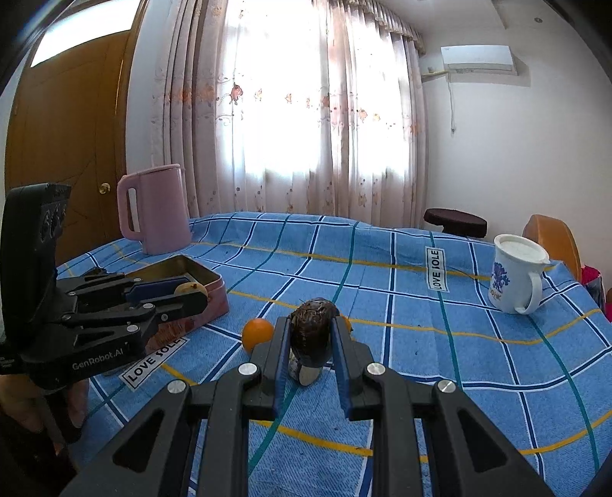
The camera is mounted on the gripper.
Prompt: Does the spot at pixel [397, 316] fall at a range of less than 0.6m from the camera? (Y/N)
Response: Y

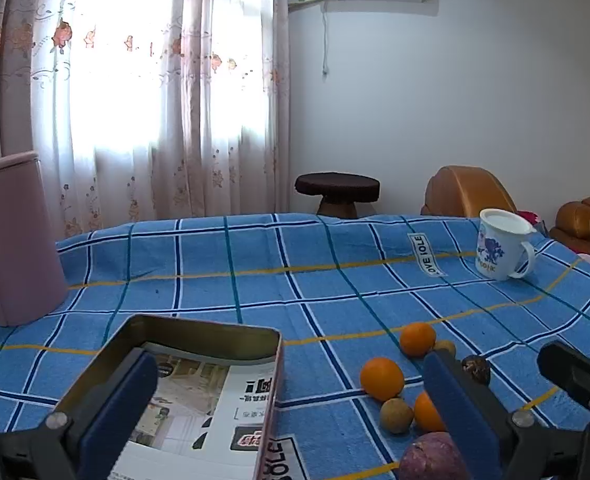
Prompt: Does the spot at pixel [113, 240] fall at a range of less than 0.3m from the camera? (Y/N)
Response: N

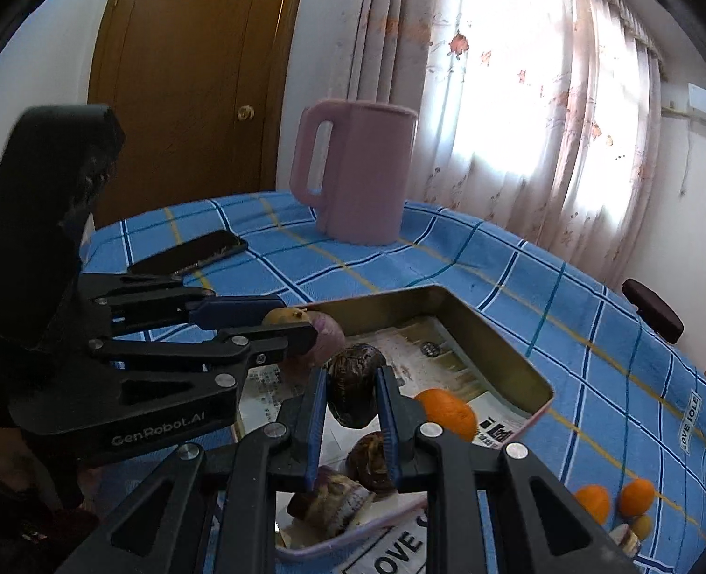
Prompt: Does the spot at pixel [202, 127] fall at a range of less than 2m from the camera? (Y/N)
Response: Y

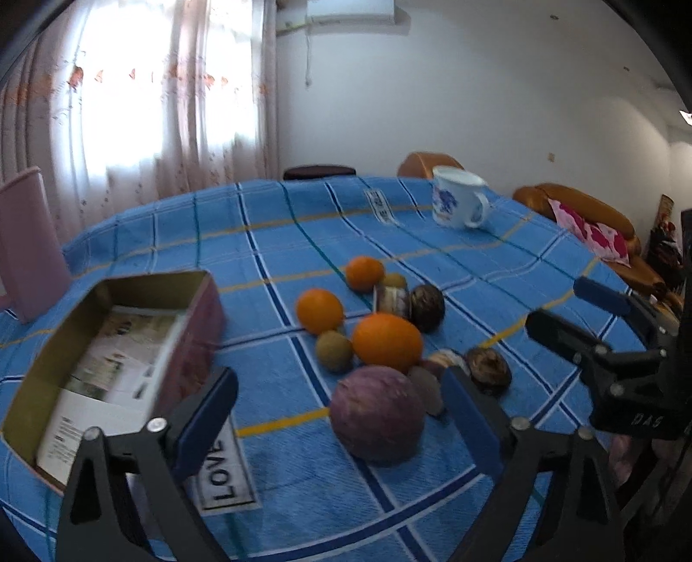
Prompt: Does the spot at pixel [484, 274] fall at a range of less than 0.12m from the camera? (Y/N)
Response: N

